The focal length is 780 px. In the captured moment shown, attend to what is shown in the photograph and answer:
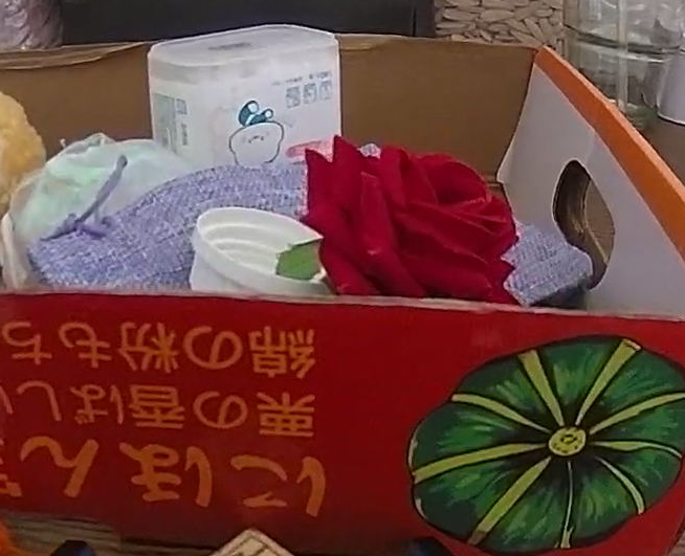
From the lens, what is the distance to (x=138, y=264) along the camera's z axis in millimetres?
194

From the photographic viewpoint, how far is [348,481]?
153mm

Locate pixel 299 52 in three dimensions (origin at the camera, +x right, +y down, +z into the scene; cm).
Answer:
(-1.3, -7.5, 25.2)

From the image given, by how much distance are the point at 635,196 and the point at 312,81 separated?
0.113 m

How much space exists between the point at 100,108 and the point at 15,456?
8.97 inches

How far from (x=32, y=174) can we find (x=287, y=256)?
0.317ft

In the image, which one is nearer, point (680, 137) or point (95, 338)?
point (95, 338)

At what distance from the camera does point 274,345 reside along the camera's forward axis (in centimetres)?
13.5

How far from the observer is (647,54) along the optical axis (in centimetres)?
46.3

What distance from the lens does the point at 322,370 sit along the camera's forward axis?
0.138m

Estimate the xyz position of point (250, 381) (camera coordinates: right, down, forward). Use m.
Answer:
(-0.017, 0.019, 0.139)

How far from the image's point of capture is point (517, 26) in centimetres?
50.7

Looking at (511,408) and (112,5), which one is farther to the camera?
(112,5)

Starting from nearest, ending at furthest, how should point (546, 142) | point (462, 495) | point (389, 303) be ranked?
point (389, 303) → point (462, 495) → point (546, 142)

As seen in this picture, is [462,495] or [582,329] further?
[462,495]

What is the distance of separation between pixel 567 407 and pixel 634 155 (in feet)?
0.337

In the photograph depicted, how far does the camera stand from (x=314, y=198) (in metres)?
0.180

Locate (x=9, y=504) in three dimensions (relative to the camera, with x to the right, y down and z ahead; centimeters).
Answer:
(-7.6, 5.1, 16.2)

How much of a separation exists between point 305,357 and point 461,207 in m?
0.058

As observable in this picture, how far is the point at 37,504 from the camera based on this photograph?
0.162m

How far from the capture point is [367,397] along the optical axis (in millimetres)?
141

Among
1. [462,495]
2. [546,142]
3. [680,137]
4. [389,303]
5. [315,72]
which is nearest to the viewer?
[389,303]

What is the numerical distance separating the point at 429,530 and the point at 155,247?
0.325 ft
